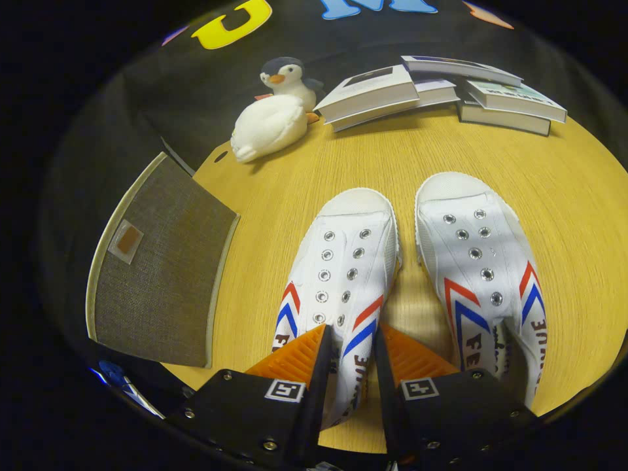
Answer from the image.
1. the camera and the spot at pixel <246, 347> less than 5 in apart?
Nope.
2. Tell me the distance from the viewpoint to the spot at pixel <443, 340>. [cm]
Approx. 12.5 cm.
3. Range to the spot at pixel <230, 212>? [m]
Approx. 0.325 m.
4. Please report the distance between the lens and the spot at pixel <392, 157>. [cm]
Approx. 25.7 cm.
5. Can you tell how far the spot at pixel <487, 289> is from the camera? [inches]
Approx. 3.5 in.
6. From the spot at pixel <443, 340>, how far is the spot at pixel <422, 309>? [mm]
Approx. 36 mm.
